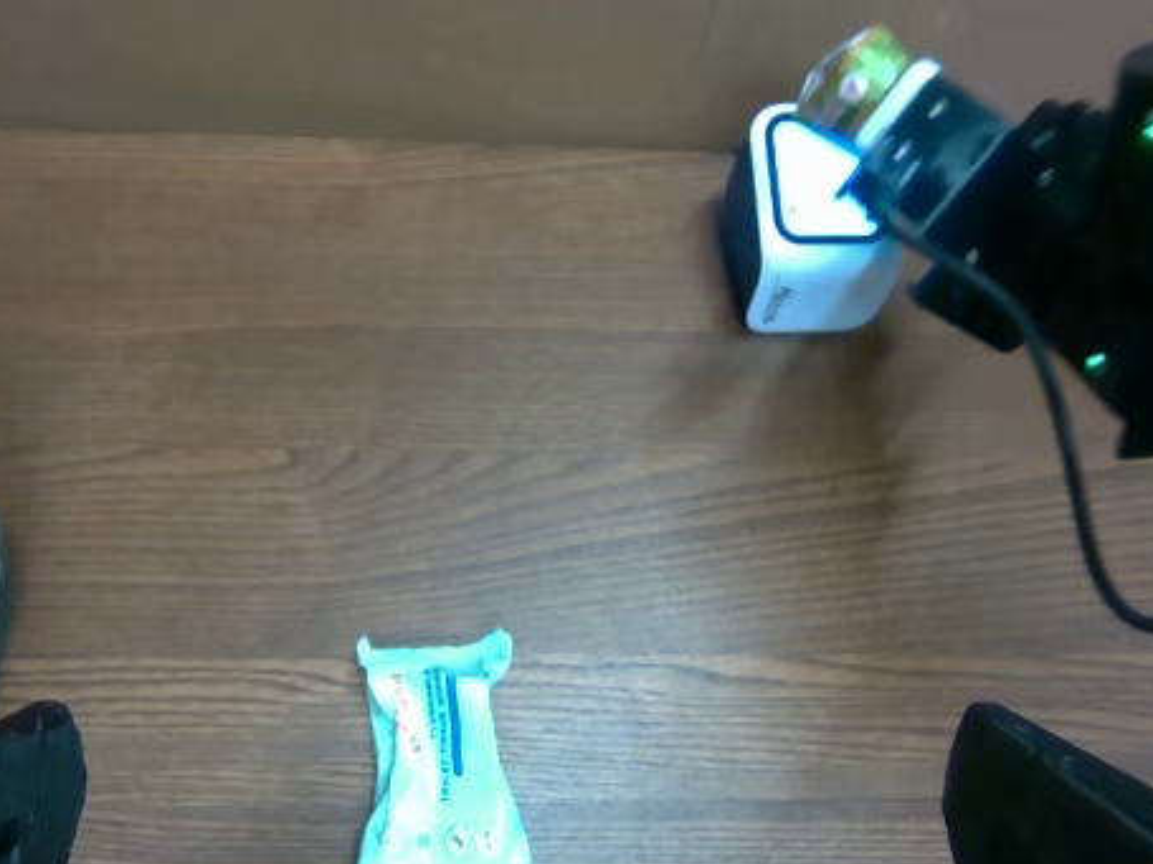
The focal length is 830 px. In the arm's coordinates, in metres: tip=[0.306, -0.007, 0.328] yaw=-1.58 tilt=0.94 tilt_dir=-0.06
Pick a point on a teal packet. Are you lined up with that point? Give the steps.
Teal packet: pixel (442, 860)
Going straight down, the gripper lands at: (442, 850)
Offset right in the image ≈ 0.000 m
Offset up in the image ≈ -0.004 m
Image right, in the arm's axes = (cos(yaw), sin(yaw)) = (cos(-1.58), sin(-1.58)) = (-0.009, -1.000)
Image up, in the arm's axes = (-sin(yaw), cos(yaw)) = (1.000, -0.009)
Move = offset right * image right + offset up * image up = 0.000 * (-0.009, -1.000) + (-0.004) * (1.000, -0.009) = (-0.004, 0.000) m
Goal = tip + move = (0.306, -0.007) + (-0.004, 0.000) = (0.302, -0.007) m
Length of the move = sqrt((-0.004)^2 + 0.000^2) = 0.004 m
Lined up (within 0.02 m)? 0.004 < 0.02, so yes
